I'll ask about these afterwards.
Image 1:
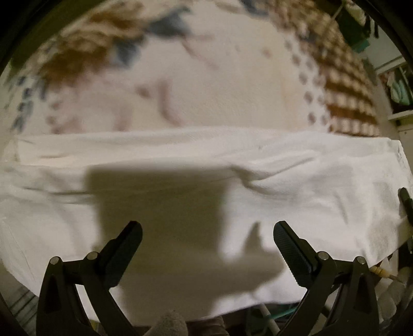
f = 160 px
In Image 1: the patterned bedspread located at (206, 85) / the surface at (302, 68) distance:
12.2 centimeters
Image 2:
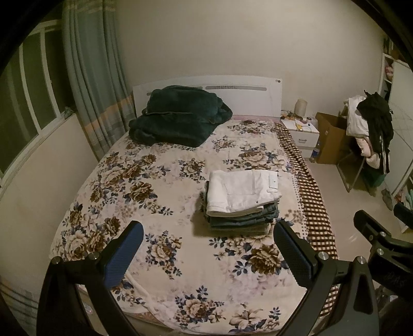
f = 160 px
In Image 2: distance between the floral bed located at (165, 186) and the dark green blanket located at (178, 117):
64.8 centimeters
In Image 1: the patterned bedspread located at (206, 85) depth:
10.2 centimeters
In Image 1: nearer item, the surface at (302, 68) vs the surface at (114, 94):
The surface at (114, 94)
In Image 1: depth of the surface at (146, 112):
9.4 centimeters
